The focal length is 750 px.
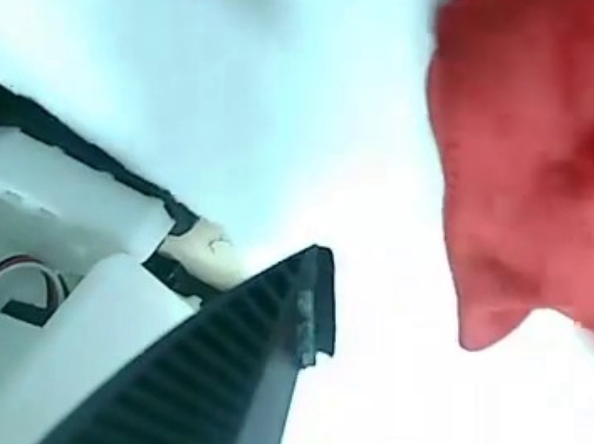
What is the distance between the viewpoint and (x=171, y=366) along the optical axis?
0.106 meters

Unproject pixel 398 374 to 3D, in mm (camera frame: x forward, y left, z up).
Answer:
(221, -29, -44)

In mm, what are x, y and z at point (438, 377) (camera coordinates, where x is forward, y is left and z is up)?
(211, -39, -43)

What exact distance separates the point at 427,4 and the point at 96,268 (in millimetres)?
134

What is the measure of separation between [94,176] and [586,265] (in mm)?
133

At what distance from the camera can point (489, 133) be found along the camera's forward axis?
0.128 m

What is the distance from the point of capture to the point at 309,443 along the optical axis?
29.0cm

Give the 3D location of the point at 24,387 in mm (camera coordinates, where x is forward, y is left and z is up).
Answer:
(205, 69, -42)

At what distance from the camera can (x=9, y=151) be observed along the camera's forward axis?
213mm

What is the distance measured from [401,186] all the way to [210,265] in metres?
0.094

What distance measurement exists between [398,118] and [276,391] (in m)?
0.059

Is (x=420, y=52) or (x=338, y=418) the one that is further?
(x=338, y=418)

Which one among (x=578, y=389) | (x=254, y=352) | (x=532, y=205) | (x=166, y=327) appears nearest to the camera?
(x=254, y=352)

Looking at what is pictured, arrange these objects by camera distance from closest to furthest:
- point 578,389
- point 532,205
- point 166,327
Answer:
point 532,205
point 578,389
point 166,327

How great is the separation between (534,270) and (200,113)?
8.2 centimetres

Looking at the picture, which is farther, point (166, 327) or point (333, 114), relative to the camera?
point (166, 327)

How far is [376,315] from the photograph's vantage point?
202 mm

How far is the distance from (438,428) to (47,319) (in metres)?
0.119

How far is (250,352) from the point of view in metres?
0.109

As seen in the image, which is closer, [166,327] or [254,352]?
[254,352]

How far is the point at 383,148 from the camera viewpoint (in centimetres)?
15.3

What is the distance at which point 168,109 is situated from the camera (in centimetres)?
17.9

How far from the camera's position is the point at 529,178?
0.131m
